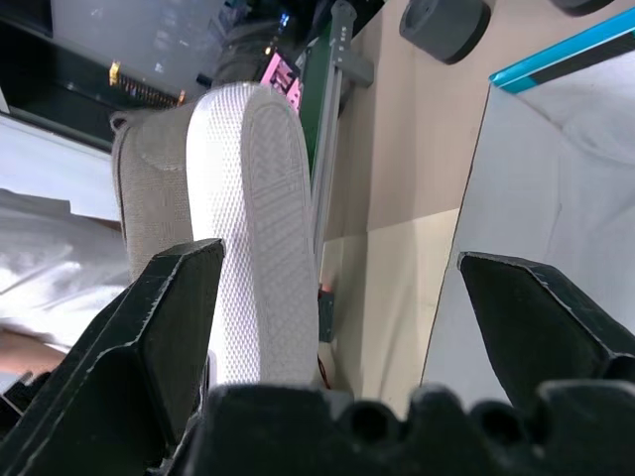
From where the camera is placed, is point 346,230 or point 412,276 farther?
point 346,230

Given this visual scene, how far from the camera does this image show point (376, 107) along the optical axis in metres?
0.503

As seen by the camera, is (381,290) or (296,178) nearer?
(296,178)

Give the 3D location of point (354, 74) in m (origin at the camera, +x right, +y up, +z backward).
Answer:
(0.054, 0.222, -0.533)

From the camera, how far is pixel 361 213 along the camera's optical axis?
0.462m

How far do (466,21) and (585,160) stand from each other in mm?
219

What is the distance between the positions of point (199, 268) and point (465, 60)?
0.373 metres

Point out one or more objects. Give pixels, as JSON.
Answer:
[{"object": "white sole", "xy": [253, 228]}]

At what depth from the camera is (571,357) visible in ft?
0.214

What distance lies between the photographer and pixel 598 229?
0.205 metres

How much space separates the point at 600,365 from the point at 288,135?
15.9 cm

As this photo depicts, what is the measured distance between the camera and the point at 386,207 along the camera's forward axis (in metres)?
0.418

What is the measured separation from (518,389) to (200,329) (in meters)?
0.067

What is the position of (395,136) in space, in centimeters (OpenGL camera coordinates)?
(9.1, 11.5, -44.5)

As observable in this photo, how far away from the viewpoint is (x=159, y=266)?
75 millimetres

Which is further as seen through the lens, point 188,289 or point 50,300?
point 50,300

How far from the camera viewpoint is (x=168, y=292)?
6.7 centimetres

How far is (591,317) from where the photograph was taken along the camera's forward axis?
6.5cm
